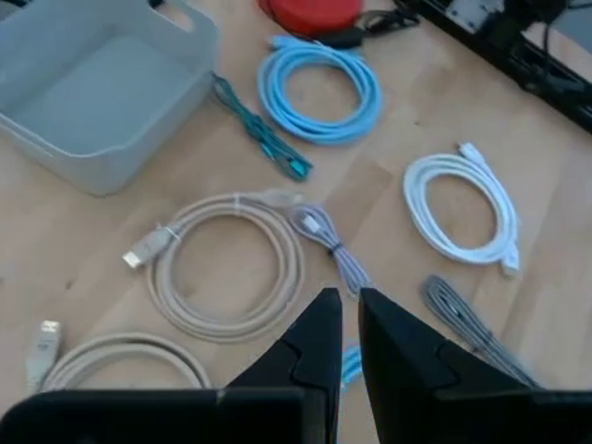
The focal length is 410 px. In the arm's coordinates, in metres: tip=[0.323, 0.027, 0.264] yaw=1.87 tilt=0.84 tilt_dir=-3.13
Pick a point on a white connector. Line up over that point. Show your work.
White connector: at (43, 356)
Spot straight below the gripper: (228, 387)
Error right in the picture ≈ -0.146 m
Error up in the picture ≈ 0.019 m
Picture right, in the arm's axes = (cos(yaw), sin(yaw)) = (cos(1.87), sin(1.87)) = (-0.295, 0.956)
Picture up, in the arm's axes = (-sin(yaw), cos(yaw)) = (-0.956, -0.295)
Move = error right × picture right + error up × picture up = -0.146 × (-0.295, 0.956) + 0.019 × (-0.956, -0.295) = (0.025, -0.145) m
Target = tip + move = (0.323, 0.027) + (0.025, -0.145) = (0.348, -0.118) m
Length of the move = √(0.025² + (-0.145)²) = 0.147 m
Lined up before moving (within 0.02 m)? 0.147 ≥ 0.02, so no
